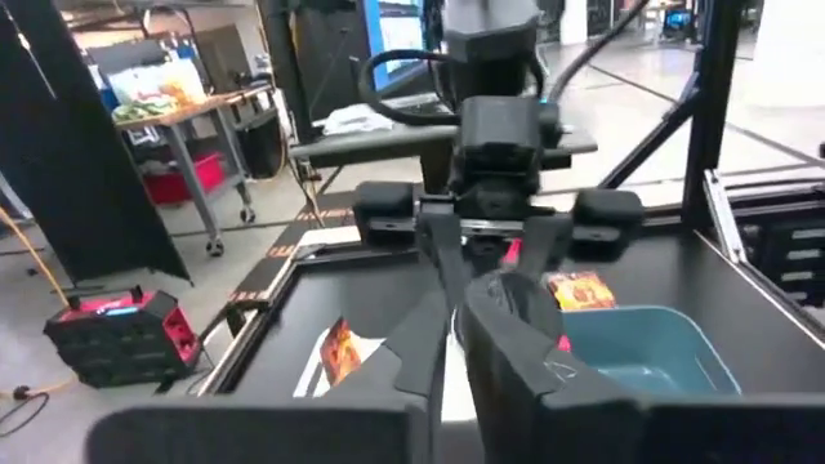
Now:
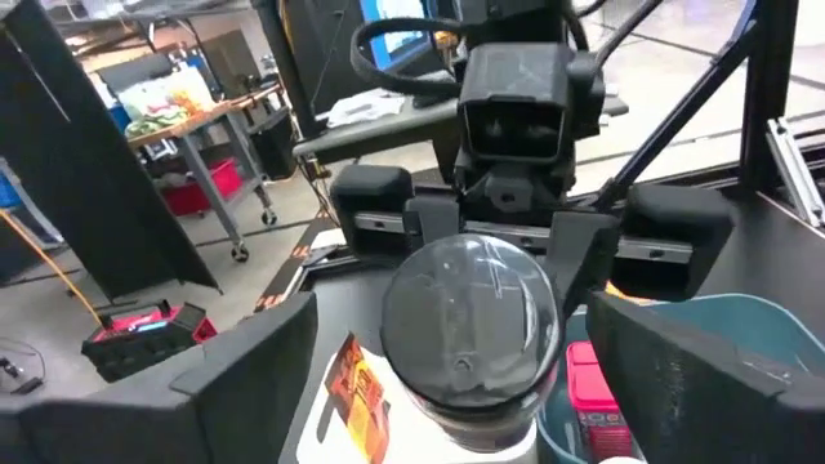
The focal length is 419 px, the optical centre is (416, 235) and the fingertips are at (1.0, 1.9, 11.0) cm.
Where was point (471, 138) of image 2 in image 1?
[465, 162]
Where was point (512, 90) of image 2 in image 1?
[500, 139]
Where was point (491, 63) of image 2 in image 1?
[484, 116]
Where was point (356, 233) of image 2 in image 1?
[369, 231]
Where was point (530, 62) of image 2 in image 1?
[513, 115]
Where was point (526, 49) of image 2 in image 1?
[511, 106]
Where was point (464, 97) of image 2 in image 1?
[465, 141]
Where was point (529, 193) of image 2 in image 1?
[509, 202]
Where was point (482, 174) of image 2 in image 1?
[471, 186]
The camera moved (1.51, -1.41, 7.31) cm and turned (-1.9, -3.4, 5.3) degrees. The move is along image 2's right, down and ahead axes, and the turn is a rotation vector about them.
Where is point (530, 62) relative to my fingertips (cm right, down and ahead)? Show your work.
Match in image 1: (513, 115)
Lens distortion: small
Corrected for the turn = (513, 115) rotated by (1.9, 3.4, -5.3) degrees = (528, 88)
Parallax in y = 88 − 62 = 26 px
Pixels from centre = 88 − 235 = -147 px
Depth = (focal length × move down − pixels from centre × move ahead) / parallax = (419 × (-1.41) − (-147) × 7.31) / 26 = (-590.79 − (-1074.57)) / 26 = 483.78 / 26 = 18.6 cm
Right of the camera = (x − centre x) × depth / focal length = (530 − 416) × 18.6 / 419 = 5.1 cm
Down from the camera = (y − centre y) × depth / focal length = (62 − 235) × 18.6 / 419 = -7.7 cm
Offset = (right, down, depth) − fingertips = (5.1, -7.7, 18.6) − (1.0, 1.9, 11.0) = (4.1, -9.6, 7.6) cm
Between the fingers? no
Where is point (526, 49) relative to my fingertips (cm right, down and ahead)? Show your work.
Match in image 1: (511, 106)
Lens distortion: small
Corrected for the turn = (511, 106) rotated by (1.9, 3.4, -5.3) degrees = (525, 79)
Parallax in y = 79 − 49 = 30 px
Pixels from centre = 79 − 235 = -156 px
Depth = (focal length × move down − pixels from centre × move ahead) / parallax = (419 × (-1.41) − (-156) × 7.31) / 30 = (-590.79 − (-1140.36)) / 30 = 549.57 / 30 = 18.3 cm
Right of the camera = (x − centre x) × depth / focal length = (526 − 416) × 18.3 / 419 = 4.8 cm
Down from the camera = (y − centre y) × depth / focal length = (49 − 235) × 18.3 / 419 = -8.1 cm
Offset = (right, down, depth) − fingertips = (4.8, -8.1, 18.3) − (1.0, 1.9, 11.0) = (3.8, -10.0, 7.3) cm
Between the fingers? no
